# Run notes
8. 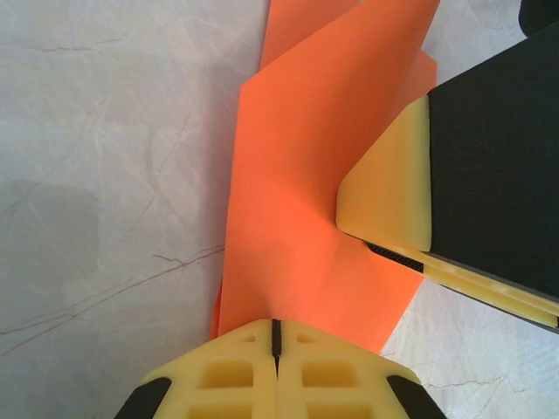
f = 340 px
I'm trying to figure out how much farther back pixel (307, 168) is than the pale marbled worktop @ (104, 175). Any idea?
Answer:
By about 3.0 cm.
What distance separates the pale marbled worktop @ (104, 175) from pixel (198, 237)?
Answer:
Around 2.6 cm.
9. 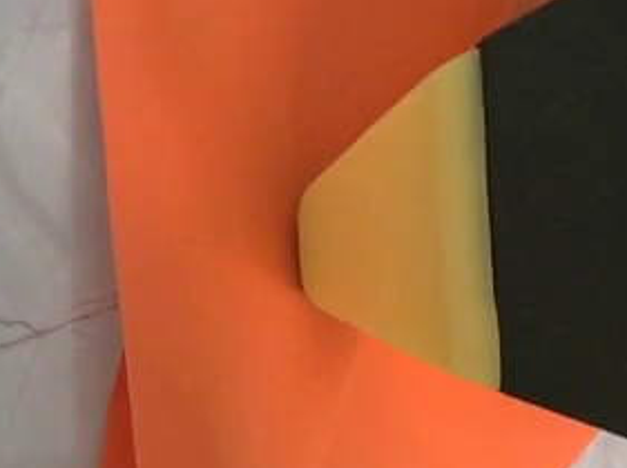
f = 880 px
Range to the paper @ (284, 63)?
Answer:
That's 12.1 cm.
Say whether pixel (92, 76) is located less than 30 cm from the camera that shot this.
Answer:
yep
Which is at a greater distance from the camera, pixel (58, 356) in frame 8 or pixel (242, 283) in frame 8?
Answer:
Pixel (242, 283) in frame 8 is further.
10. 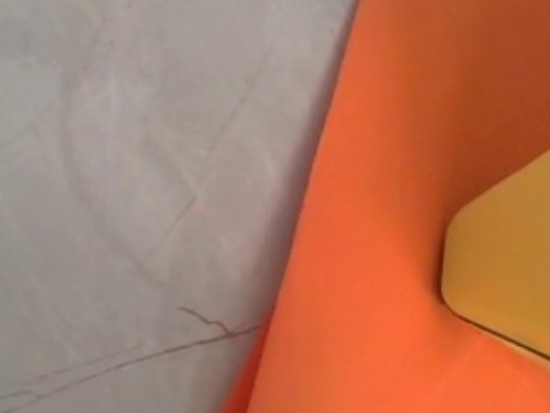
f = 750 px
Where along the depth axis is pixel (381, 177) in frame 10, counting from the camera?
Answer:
Its depth is about 11.0 cm.
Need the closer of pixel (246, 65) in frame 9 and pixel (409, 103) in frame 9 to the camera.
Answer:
The nearer one is pixel (409, 103) in frame 9.
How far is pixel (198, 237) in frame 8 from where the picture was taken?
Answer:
About 8.7 cm.
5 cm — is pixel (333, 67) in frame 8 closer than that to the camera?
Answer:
nope
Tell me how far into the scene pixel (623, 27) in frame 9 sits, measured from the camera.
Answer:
That's 8.2 cm.
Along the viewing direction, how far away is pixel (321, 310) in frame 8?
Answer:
Pixel (321, 310) in frame 8 sits about 10.8 cm away.
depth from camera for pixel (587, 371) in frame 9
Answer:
Around 8.2 cm.
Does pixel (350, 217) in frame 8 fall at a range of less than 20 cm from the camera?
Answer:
yep
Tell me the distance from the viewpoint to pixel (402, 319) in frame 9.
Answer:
It's roughly 9.8 cm from the lens.
